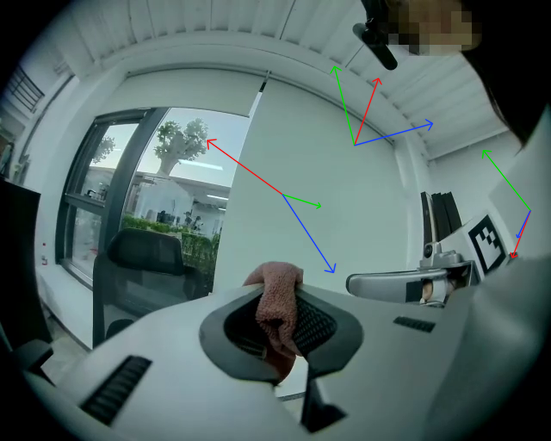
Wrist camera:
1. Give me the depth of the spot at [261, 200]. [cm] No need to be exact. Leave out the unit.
74
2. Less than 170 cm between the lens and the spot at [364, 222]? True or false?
true
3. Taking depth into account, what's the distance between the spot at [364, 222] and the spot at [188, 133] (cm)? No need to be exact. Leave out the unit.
151
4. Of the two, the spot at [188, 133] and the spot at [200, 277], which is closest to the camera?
spot at [200, 277]
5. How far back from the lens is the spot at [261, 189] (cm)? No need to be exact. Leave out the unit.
74
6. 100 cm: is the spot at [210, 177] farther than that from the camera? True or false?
false
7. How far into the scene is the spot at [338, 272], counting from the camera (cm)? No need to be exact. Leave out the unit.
80
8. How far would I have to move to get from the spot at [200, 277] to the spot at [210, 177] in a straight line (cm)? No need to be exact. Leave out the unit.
62
